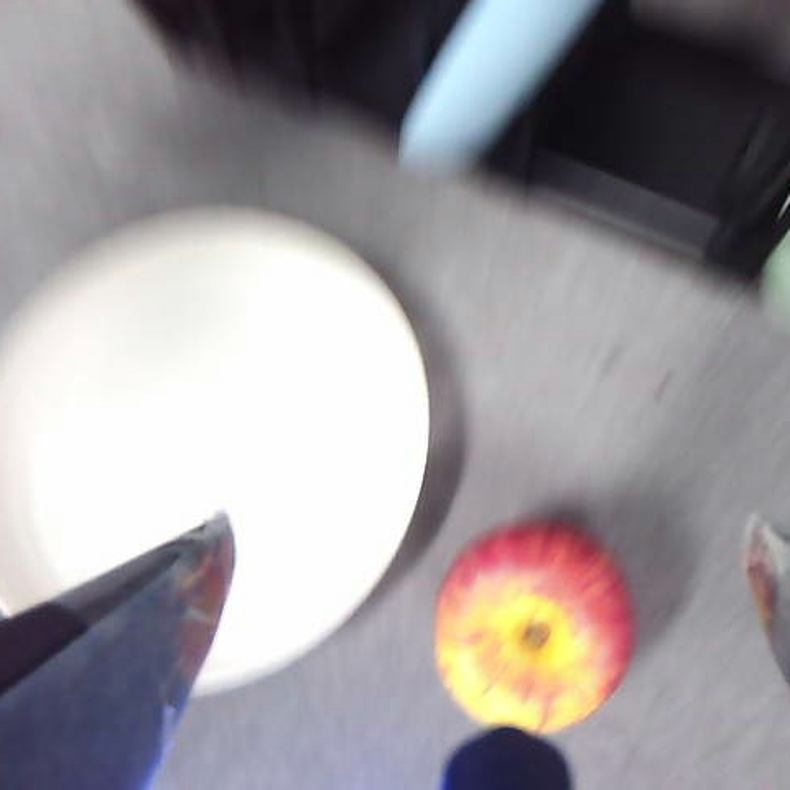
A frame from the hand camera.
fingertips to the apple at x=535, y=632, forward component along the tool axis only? 8cm
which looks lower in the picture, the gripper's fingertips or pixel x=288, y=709 pixel x=288, y=709
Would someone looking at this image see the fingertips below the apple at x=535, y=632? no
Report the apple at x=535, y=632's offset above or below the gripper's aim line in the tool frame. down: 9cm
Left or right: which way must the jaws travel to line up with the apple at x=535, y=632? right
